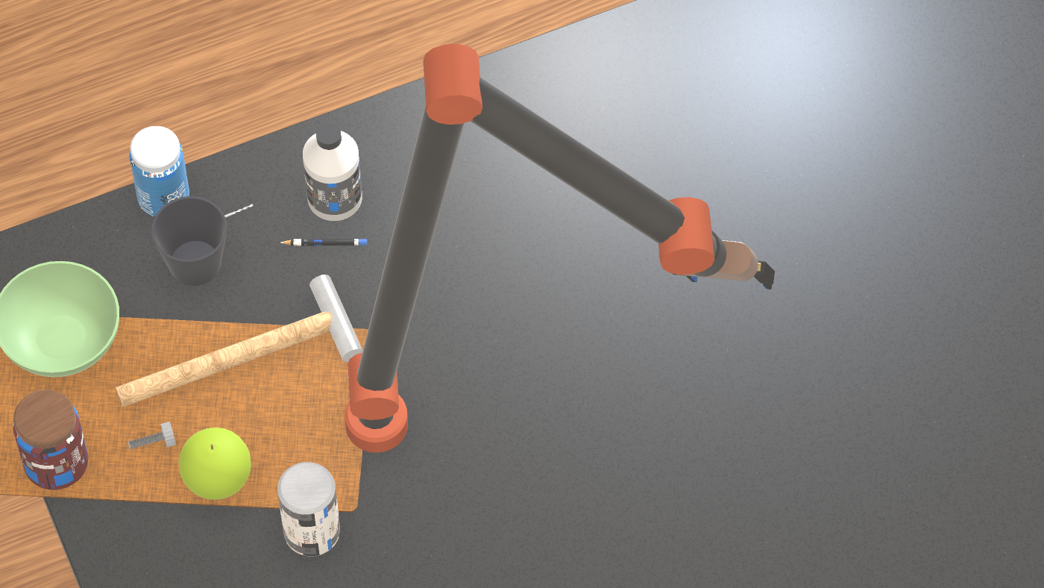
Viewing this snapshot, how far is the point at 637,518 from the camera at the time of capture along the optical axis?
170.78 inches

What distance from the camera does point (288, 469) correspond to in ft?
13.891

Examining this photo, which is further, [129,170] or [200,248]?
[129,170]

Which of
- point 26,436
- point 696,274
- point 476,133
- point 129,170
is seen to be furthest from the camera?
point 129,170

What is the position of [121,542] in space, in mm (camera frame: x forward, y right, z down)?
(4327, -468, 290)

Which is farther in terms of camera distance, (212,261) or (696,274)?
(212,261)

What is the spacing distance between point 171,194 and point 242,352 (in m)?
0.224

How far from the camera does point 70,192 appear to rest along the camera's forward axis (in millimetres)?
5280

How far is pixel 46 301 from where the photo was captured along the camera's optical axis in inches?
175.83

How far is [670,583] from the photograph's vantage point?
4.297 m

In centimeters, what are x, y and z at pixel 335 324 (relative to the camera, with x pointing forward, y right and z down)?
(443.3, -22.4, 3.6)

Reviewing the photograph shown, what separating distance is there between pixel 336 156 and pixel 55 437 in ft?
1.603

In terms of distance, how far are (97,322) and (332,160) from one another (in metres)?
0.345

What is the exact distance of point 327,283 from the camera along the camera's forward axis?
14.634 feet

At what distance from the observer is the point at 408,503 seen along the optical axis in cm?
434.9

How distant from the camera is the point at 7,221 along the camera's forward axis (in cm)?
525.8

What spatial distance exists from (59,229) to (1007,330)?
3.805ft
